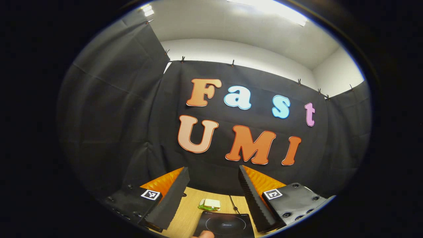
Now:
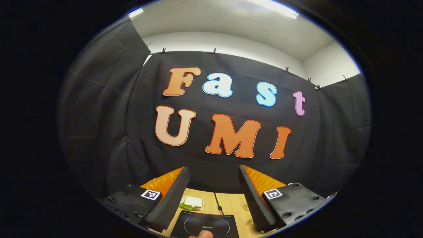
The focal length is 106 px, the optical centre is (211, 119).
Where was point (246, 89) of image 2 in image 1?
[263, 102]
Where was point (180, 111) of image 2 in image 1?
[204, 122]
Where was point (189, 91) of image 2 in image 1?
[212, 102]
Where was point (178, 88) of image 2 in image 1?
[201, 99]
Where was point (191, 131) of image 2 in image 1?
[213, 139]
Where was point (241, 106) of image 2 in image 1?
[259, 118]
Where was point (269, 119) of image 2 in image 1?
[283, 129]
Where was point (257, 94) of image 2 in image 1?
[273, 106]
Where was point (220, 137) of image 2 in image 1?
[240, 145]
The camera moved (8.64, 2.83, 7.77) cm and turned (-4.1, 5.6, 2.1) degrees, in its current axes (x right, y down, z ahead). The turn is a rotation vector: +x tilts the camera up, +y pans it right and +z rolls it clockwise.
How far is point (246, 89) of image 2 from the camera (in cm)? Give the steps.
In image 1: (263, 102)
Lens distortion: too large to triangulate
Depth by eye ≈ 79.9 cm
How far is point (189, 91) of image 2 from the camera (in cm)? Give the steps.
In image 1: (212, 102)
Lens distortion: too large to triangulate
Depth by eye ≈ 80.2 cm
